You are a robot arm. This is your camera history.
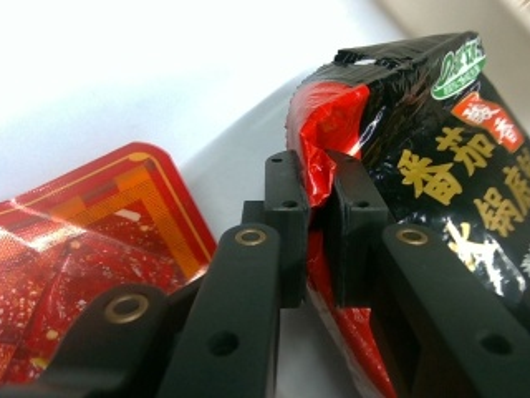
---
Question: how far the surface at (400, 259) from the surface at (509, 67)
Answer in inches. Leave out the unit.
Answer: 6

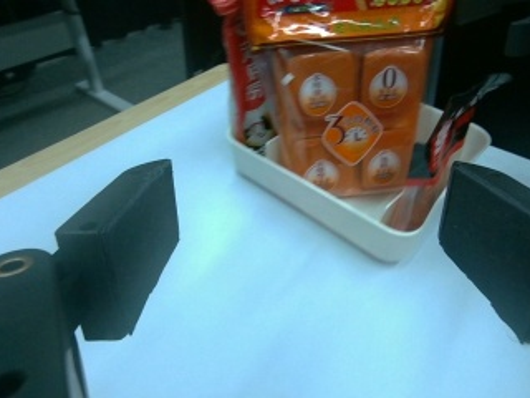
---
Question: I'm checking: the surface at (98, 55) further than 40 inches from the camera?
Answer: Yes

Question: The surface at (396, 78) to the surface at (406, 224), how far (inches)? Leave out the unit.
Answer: 5

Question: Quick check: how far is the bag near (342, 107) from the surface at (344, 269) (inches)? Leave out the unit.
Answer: 6

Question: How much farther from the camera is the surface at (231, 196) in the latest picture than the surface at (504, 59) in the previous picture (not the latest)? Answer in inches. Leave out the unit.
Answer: 9

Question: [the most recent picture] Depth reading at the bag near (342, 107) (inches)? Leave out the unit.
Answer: 13

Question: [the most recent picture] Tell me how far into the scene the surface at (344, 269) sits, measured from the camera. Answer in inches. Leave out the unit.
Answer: 13

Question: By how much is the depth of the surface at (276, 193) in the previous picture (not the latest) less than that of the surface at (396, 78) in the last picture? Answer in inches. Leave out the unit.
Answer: 9

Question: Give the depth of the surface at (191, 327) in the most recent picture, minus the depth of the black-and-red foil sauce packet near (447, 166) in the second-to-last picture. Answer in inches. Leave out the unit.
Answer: 7

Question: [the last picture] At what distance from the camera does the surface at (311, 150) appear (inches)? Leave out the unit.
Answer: 13

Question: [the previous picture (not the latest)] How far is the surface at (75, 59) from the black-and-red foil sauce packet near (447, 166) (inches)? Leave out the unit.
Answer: 6

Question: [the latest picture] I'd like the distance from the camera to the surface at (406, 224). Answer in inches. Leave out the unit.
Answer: 12

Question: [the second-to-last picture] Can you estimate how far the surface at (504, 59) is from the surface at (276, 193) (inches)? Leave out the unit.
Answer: 6

